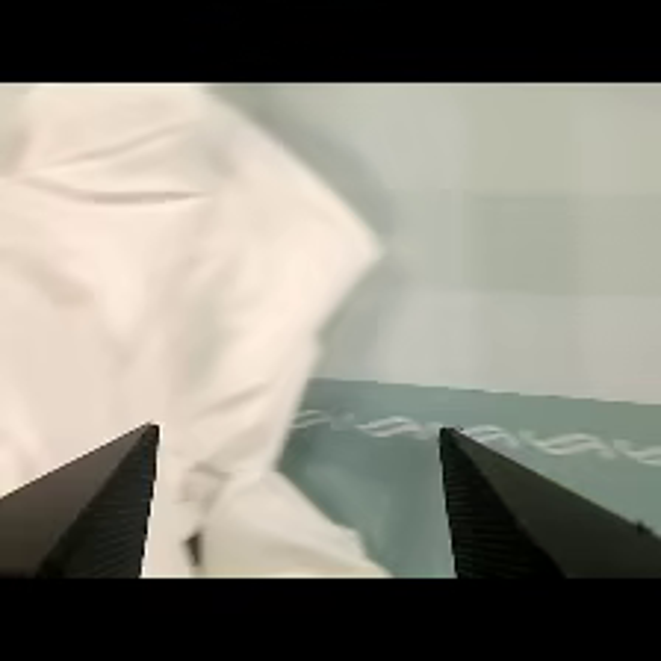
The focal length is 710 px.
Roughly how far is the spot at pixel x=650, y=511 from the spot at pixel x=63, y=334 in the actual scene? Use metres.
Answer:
My estimate is 0.254 metres.
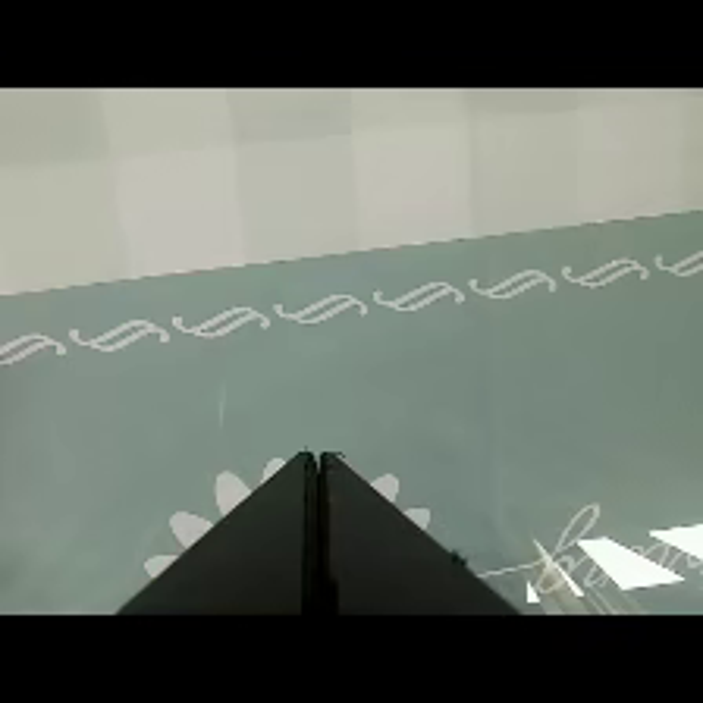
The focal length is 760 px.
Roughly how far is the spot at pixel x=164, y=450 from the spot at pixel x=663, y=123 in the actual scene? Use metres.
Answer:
My estimate is 0.209 metres.
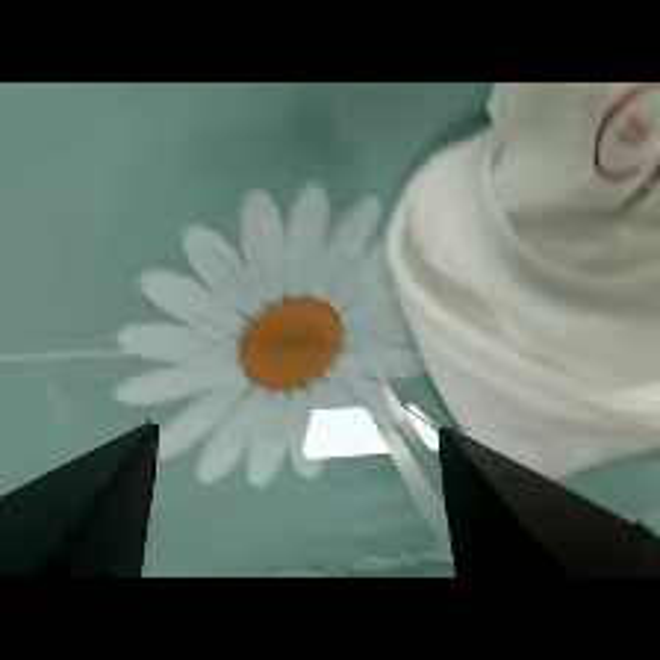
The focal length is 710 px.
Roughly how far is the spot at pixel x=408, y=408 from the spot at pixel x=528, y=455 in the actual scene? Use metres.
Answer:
My estimate is 0.072 metres.
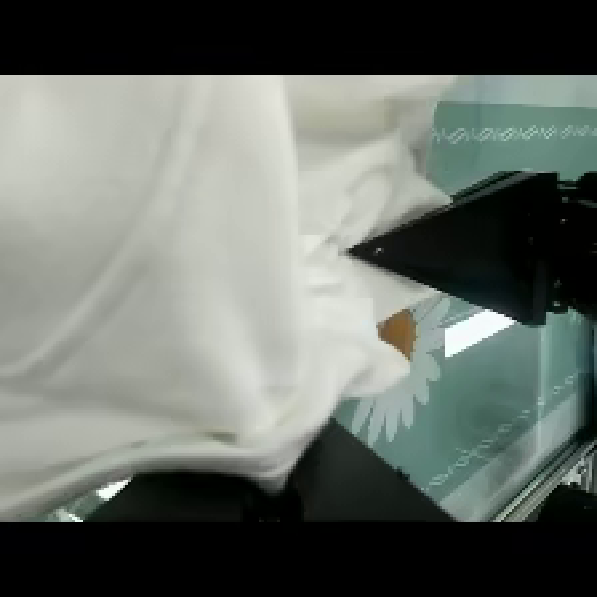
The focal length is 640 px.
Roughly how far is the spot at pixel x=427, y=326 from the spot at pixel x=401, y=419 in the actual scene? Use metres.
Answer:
My estimate is 0.061 metres.
